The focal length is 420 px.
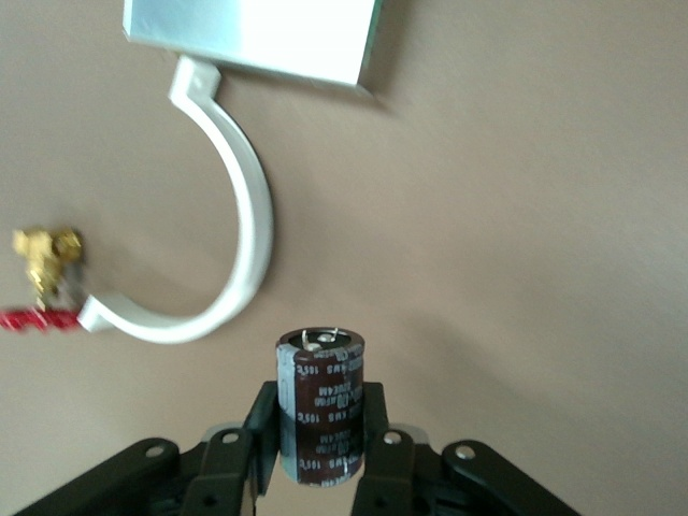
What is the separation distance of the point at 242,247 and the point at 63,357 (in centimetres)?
21.6

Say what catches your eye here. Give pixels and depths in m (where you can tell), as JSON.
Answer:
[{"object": "electrolytic capacitor", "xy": [320, 388], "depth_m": 0.130}, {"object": "white curved bracket", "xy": [242, 226]}]

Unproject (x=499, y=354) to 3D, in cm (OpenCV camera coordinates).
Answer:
(8.4, 5.0, 22.9)

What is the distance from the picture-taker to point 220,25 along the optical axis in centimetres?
19.7

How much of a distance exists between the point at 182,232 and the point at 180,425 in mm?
149

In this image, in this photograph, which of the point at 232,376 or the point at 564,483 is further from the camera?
the point at 232,376

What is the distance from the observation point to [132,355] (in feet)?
1.023

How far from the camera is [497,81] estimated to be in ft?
0.656

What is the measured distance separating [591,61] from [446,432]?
0.209 meters

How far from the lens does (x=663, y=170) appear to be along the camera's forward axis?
18.8 centimetres

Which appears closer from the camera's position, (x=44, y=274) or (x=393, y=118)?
(x=393, y=118)

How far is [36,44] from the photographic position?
0.276 metres

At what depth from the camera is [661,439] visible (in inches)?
8.41

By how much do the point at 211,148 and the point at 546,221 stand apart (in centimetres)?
19.5

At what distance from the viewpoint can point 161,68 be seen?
25.3 cm

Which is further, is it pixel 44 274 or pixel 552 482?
pixel 44 274

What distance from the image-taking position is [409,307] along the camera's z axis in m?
0.238

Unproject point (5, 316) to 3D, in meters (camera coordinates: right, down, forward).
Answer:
(-0.238, 0.038, 0.288)
